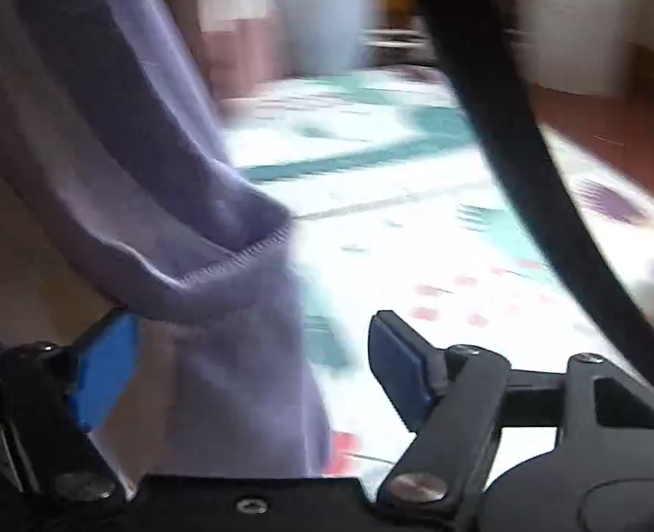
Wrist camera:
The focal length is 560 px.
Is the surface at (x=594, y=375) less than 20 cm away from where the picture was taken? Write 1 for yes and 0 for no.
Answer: 1
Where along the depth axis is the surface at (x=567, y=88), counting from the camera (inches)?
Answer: about 55.9 in
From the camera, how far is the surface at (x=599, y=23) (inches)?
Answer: about 50.9 in
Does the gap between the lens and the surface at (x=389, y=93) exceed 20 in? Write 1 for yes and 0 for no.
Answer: 1
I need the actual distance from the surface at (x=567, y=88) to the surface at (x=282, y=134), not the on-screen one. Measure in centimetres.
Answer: about 83.9 cm
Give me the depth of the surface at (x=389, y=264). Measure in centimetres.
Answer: about 80.8 cm
